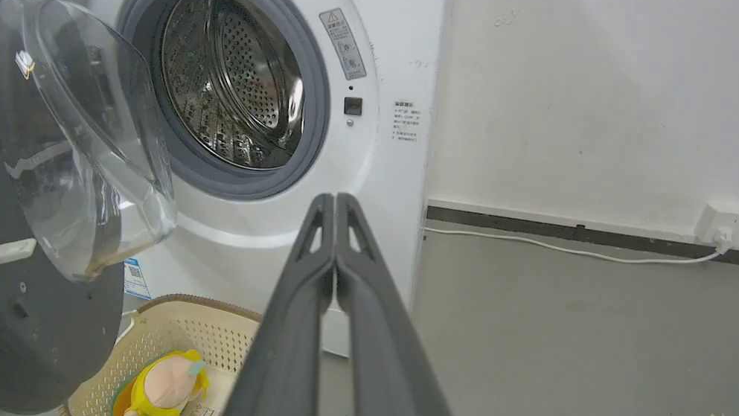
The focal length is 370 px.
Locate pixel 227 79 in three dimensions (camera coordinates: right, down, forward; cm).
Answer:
(-30.8, -28.1, 75.0)

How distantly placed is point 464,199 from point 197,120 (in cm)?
73.5

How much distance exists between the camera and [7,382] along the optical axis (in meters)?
0.197

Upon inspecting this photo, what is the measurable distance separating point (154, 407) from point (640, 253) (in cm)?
112.7

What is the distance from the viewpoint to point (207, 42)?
25.47 inches

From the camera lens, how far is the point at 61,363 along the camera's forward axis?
9.38 inches

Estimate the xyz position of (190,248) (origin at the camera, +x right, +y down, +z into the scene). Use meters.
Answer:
(-0.313, 0.071, 0.614)

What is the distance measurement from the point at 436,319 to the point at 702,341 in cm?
51.4

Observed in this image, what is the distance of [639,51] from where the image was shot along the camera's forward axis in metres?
0.800

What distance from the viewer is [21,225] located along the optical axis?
205 mm

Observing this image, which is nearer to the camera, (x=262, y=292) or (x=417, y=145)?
(x=417, y=145)

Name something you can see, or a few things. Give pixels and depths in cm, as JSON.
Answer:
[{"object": "yellow soft toy", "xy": [161, 387], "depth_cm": 47.0}]

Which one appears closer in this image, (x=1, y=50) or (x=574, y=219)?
(x=1, y=50)

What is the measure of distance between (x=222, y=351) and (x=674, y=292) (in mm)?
982

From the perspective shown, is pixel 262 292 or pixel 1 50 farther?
pixel 262 292

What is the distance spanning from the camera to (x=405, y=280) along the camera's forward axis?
1.760 ft

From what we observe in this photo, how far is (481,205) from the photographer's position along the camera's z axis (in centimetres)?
106.3

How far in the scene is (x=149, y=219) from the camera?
12.59 inches
